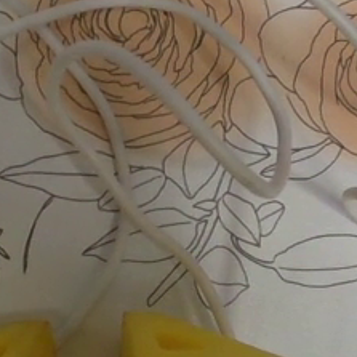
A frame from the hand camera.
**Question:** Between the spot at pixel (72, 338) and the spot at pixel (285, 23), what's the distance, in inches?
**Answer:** Roughly 2.4 inches

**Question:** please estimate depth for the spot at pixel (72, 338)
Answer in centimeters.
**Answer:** Roughly 9.5 centimeters

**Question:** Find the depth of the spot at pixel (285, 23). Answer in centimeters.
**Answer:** Roughly 10.3 centimeters

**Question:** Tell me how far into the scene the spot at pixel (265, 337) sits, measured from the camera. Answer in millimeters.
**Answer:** Roughly 104 millimeters

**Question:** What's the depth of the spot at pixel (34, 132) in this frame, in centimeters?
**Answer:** Roughly 9.2 centimeters

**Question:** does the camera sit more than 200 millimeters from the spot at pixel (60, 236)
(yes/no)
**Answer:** No

